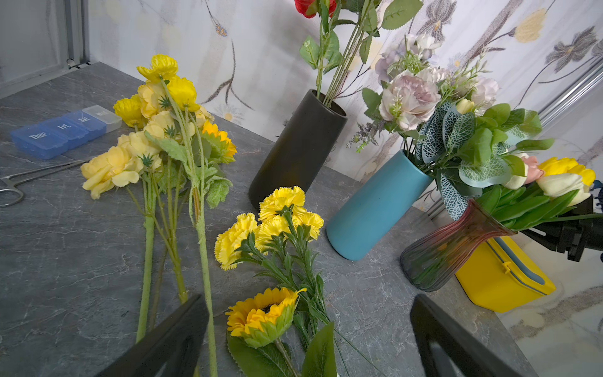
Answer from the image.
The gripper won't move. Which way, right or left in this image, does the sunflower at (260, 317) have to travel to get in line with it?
Right
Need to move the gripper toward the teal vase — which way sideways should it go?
Right
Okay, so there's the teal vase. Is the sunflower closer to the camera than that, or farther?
Closer
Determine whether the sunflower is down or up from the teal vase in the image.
Down
